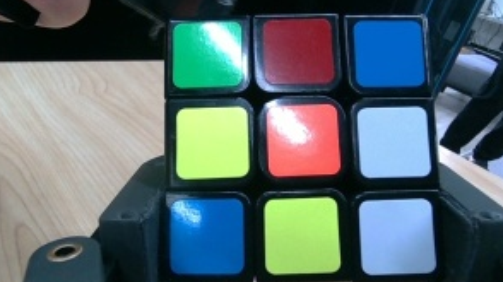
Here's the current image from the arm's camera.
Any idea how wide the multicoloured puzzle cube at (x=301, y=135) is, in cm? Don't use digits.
Five centimetres
